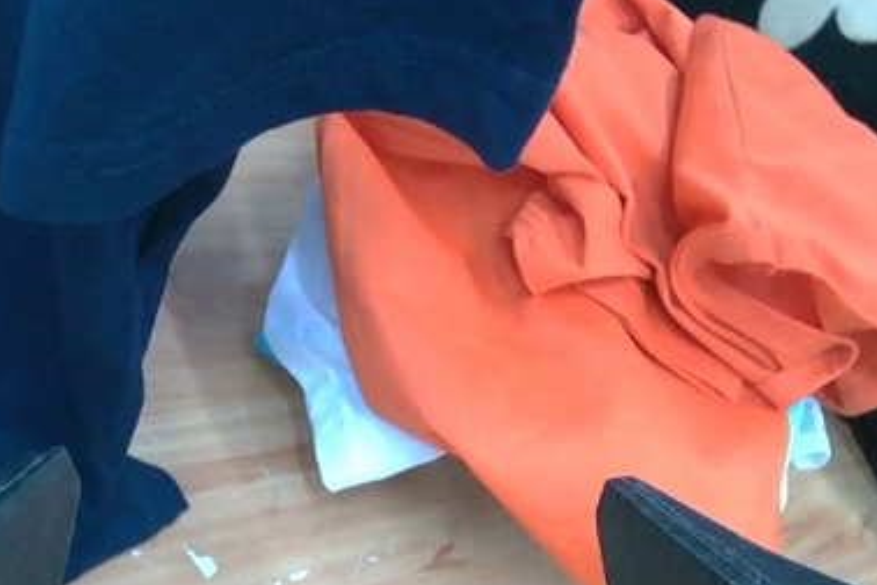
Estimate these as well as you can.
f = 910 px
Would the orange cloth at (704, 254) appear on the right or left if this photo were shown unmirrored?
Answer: right
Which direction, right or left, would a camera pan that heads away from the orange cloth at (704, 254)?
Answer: left
